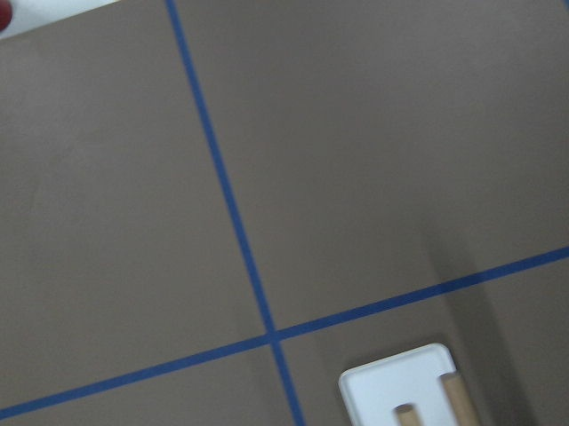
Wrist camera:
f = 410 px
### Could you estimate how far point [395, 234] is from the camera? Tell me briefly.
Looks like 17.0 inches.

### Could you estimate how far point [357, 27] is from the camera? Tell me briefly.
Looks like 18.6 inches.

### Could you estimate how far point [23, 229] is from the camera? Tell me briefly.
Looks like 18.7 inches.

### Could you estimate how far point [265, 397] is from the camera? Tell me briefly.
Looks like 16.6 inches.

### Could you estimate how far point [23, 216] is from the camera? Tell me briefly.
Looks like 18.8 inches.

